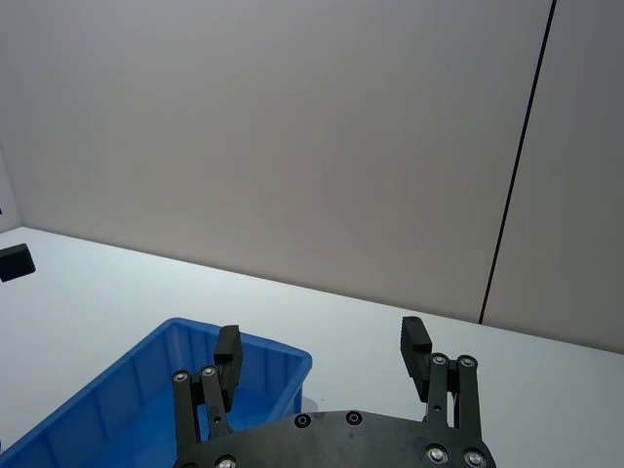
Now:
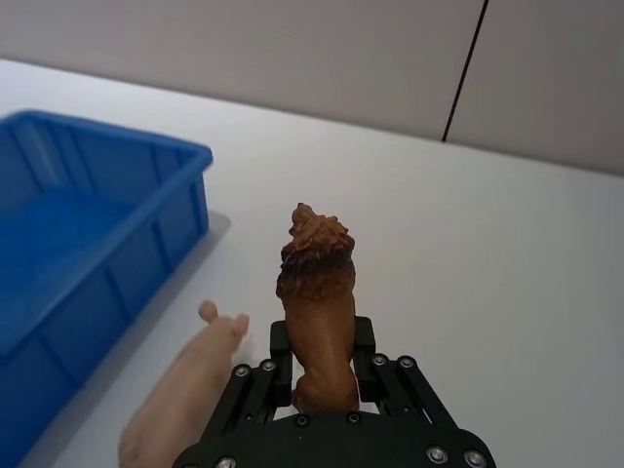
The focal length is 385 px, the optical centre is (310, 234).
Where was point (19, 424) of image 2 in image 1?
out of view
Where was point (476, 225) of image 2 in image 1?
[520, 413]
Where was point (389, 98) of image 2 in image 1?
[432, 289]
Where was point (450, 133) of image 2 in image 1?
[485, 317]
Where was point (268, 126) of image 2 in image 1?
[334, 311]
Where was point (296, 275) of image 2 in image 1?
out of view
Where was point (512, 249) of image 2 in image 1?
[556, 438]
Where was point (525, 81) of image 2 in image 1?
[542, 281]
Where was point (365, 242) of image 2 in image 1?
hidden
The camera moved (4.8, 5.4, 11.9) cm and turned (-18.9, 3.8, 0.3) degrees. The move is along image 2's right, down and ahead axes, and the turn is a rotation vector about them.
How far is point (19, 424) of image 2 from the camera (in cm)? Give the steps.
Same point in image 1: out of view, so can't triangulate
Depth ~ 18.2 cm
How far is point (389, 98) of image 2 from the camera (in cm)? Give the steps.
Same point in image 1: (432, 289)
Lens distortion: small
Without the rotation = (432, 289) rotated by (18.9, -3.8, -0.3) degrees = (405, 160)
Disparity in y = 160 - 98 = 62 px
Pixels from centre = 160 - 234 = -74 px
Depth = (focal length * move down - pixels from centre * move ahead) / disparity = (385 * 5.4 - (-74) * 11.9) / 62 = (2079 - (-880.6)) / 62 = 2959.6 / 62 = 47.7 cm
